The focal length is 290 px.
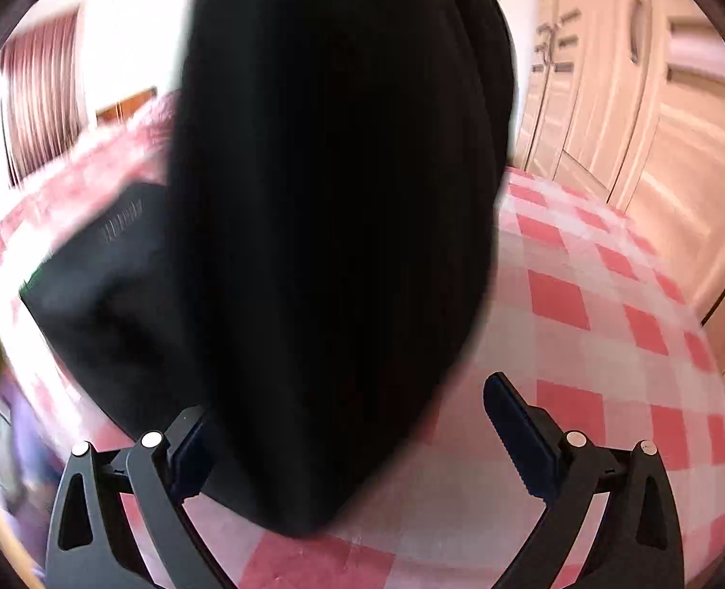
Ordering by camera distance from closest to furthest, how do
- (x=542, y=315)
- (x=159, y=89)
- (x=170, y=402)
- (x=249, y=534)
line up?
(x=249, y=534) < (x=170, y=402) < (x=542, y=315) < (x=159, y=89)

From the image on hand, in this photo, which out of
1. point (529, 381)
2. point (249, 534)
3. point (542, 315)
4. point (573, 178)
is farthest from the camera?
point (573, 178)

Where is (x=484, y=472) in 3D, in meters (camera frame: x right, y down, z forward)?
(0.061, 0.088, 0.119)

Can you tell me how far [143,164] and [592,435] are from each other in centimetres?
80.2

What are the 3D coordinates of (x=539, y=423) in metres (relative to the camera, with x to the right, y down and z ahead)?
(0.054, 0.039, 0.073)

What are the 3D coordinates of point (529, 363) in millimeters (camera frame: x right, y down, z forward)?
(108, 44, 166)

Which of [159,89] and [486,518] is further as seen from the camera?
[159,89]

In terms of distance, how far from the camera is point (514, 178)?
421 mm

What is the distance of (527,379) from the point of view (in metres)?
0.158

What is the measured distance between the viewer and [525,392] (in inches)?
5.97

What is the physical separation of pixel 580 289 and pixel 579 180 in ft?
2.345

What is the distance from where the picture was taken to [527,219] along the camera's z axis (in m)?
0.313

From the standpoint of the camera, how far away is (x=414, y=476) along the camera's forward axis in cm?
12.0

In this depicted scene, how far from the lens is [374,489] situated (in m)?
0.115

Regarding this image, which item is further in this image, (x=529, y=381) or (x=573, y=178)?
(x=573, y=178)

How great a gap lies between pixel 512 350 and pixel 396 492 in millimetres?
116

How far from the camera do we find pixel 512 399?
87 millimetres

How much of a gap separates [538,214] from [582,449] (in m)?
0.352

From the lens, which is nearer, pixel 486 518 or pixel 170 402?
pixel 486 518

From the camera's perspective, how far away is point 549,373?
160mm

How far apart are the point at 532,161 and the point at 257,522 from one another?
1503mm

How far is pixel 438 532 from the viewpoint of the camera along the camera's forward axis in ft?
0.324

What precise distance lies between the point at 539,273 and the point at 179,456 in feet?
0.927
